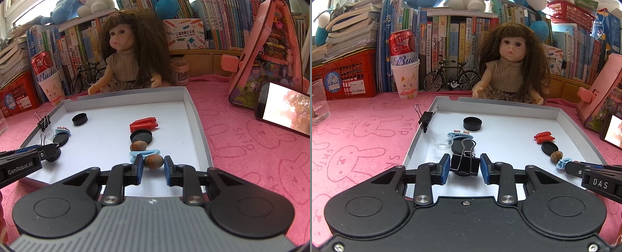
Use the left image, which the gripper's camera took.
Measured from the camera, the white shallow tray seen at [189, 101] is 24.1 cm away.
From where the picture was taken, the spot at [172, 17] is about 33.5 cm away.
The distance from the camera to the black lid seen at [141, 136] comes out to 21.7 cm.
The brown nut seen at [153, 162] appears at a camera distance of 15.0 cm.
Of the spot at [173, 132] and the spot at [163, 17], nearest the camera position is the spot at [173, 132].
